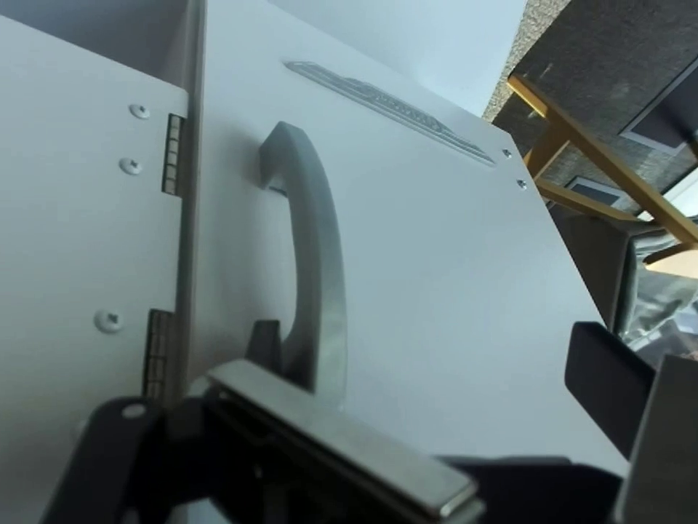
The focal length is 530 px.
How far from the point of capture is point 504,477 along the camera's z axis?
8.9 cm

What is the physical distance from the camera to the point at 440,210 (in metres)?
0.286

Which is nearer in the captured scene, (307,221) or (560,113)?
(307,221)

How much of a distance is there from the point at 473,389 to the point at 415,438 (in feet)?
0.145

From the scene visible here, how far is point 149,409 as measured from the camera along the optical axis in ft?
0.325

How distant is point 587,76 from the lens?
52.76 inches

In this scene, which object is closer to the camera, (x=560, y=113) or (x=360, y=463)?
(x=360, y=463)

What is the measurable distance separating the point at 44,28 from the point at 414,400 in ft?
0.920

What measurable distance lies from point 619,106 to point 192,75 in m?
1.457

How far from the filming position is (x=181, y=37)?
28.3 cm

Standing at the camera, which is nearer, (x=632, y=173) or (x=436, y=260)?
(x=436, y=260)

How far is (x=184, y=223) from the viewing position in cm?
18.5

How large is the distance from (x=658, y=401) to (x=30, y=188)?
17.3 centimetres

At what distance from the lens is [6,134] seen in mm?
164

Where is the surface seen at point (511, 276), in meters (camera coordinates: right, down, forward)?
(0.086, 0.008, 0.289)

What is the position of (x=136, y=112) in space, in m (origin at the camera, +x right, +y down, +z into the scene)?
(-0.081, -0.057, 0.200)

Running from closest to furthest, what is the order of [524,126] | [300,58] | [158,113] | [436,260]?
[158,113], [436,260], [300,58], [524,126]

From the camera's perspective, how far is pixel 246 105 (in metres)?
0.236

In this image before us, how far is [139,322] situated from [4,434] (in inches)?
1.74

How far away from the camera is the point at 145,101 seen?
20.7 cm

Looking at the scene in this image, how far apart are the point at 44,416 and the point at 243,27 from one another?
222 mm

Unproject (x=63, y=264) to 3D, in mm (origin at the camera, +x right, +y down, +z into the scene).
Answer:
(-81, 1, 149)

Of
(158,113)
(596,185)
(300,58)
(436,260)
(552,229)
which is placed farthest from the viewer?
(596,185)
